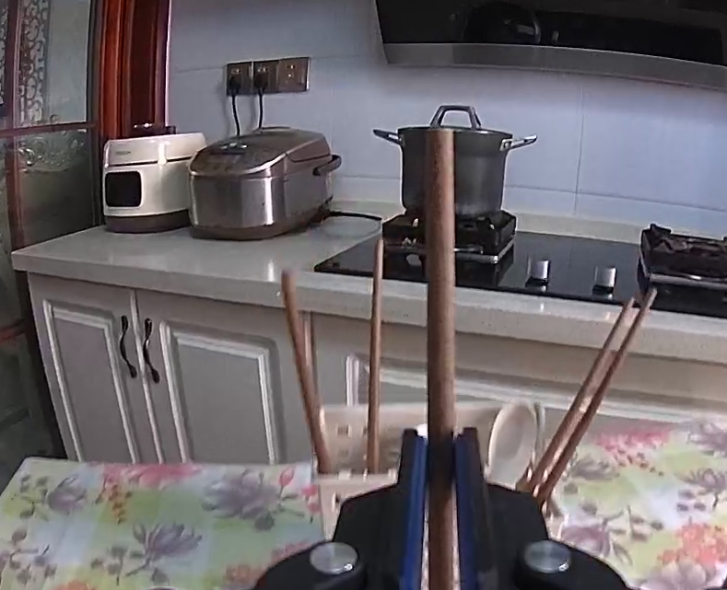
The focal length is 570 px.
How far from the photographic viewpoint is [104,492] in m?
0.495

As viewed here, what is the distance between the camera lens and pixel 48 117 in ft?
4.390

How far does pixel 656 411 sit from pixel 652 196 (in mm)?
627

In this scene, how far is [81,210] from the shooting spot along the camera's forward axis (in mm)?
1525

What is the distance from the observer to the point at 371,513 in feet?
0.308

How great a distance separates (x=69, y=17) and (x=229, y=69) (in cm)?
51.7

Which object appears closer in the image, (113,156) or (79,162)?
(113,156)

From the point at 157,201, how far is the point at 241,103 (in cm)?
41.7

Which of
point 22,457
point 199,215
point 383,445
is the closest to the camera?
point 383,445

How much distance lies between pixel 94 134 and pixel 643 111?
1462mm

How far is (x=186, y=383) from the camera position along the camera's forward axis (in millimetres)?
1033

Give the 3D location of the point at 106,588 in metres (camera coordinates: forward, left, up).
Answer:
(0.374, 0.211, -0.227)

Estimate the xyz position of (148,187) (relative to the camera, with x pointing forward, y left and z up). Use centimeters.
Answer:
(121.2, 49.1, 24.2)

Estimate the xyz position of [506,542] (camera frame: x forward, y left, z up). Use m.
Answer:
(0.084, -0.022, -0.040)

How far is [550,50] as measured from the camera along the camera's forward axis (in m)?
1.046

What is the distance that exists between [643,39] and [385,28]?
0.544 metres

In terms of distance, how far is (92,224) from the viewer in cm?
157.5

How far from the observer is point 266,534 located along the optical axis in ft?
1.488

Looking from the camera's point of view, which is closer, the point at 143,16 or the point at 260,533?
the point at 260,533

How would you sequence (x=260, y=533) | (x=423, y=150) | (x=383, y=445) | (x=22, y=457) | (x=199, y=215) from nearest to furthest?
(x=383, y=445), (x=260, y=533), (x=423, y=150), (x=199, y=215), (x=22, y=457)

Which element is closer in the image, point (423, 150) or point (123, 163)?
point (423, 150)

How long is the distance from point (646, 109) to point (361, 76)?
2.223ft

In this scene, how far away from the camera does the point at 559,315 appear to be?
70.6cm
